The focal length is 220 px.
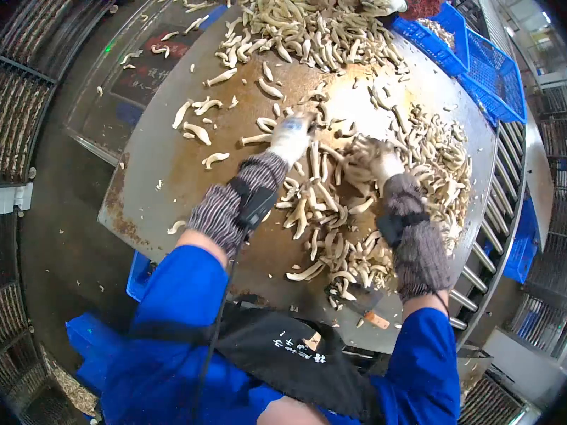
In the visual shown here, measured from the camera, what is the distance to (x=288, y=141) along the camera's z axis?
1.389 feet

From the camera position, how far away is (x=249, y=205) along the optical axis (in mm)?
346

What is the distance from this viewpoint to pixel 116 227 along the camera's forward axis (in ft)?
1.632

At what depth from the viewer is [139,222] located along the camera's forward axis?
50.9 centimetres

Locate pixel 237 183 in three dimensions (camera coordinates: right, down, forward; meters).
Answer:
(-0.083, -0.052, 0.381)

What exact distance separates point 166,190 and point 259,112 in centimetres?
32.1

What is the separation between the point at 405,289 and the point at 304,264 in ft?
0.939

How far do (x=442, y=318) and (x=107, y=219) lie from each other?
824 mm

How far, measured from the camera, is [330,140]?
0.560 metres

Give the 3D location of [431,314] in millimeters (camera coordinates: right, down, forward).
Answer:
(234, 160, 253)

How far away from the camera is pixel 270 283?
1.887 ft

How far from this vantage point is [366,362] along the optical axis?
2.128 feet

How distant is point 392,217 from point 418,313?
0.645 feet

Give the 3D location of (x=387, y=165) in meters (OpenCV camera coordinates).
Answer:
(0.238, -0.107, 0.448)

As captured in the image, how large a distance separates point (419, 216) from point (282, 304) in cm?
43.1

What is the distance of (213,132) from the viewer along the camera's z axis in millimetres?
516

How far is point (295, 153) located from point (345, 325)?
550 mm

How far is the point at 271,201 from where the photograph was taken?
34.8cm
